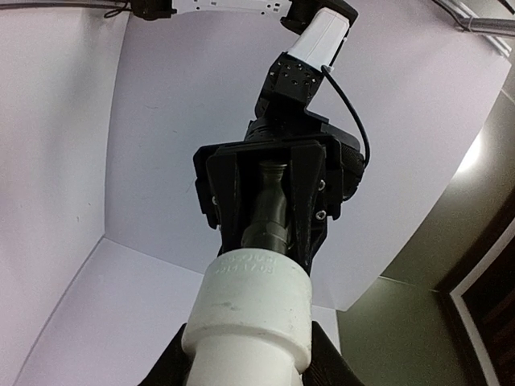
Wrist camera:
Q: A list sorted from nearest to farthest from the camera puts the fitting near (253, 314) before the faucet near (270, 209). Is that order wrong or correct?
A. wrong
B. correct
A: B
Q: If the screen darkens row by row starting at the bottom, which of the fitting near (253, 314) or the faucet near (270, 209) goes dark first?
A. the fitting
B. the faucet
A: A
Q: Using top-left origin pixel coordinates, which of the fitting near (253, 314) or the faucet near (270, 209) has the minimum vertical coordinate?
A. the faucet
B. the fitting
A: A
